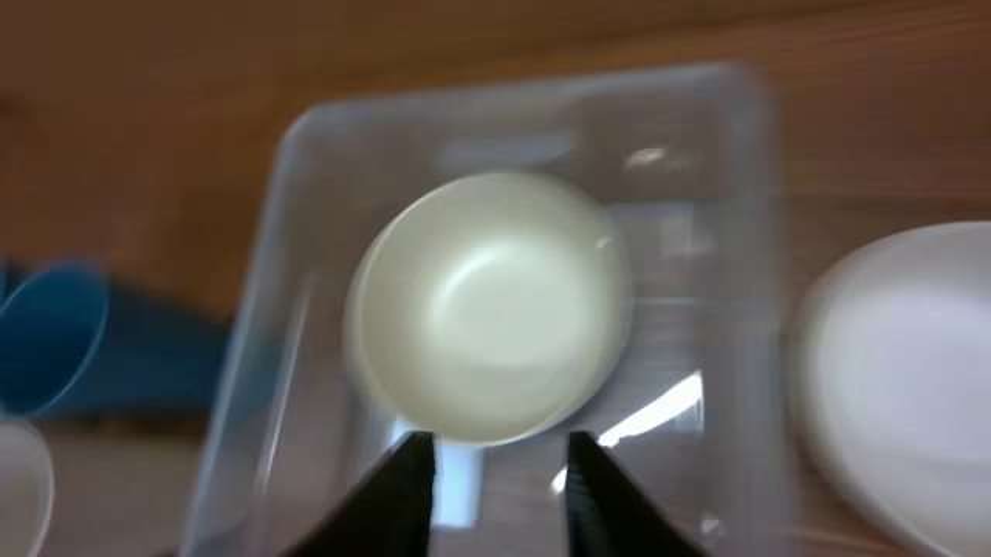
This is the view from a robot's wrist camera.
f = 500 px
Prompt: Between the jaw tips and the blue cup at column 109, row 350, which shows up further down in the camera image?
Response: In the camera image, the jaw tips appear further down.

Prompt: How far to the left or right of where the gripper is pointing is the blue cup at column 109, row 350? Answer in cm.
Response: Approximately 21.3 cm left.

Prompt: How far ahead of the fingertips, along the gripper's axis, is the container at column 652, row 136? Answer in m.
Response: Around 0.236 m forward.

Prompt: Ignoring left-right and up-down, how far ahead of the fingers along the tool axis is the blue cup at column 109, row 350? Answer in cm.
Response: I'd say 16.0 cm.

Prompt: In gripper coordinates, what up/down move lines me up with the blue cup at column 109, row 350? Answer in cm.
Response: Move the gripper 8.1 cm down.

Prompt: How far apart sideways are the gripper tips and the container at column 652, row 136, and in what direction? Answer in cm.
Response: Roughly 9.5 cm right.

